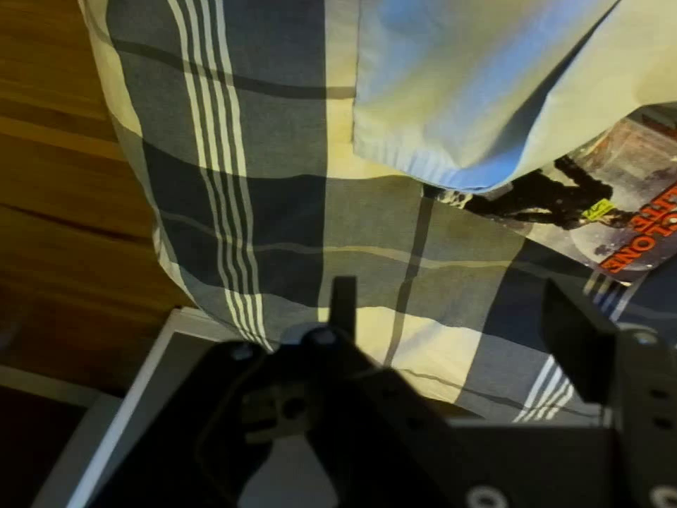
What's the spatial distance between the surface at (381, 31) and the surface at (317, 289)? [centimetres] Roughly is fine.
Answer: 25 centimetres.
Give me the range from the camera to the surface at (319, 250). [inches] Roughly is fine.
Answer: 17 inches.
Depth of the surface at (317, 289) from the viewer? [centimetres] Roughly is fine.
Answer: 47 centimetres.
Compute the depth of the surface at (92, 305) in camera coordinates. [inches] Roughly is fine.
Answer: 88 inches.
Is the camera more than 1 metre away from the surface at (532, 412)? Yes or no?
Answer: No.
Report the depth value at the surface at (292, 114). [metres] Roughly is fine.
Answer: 0.34 metres.
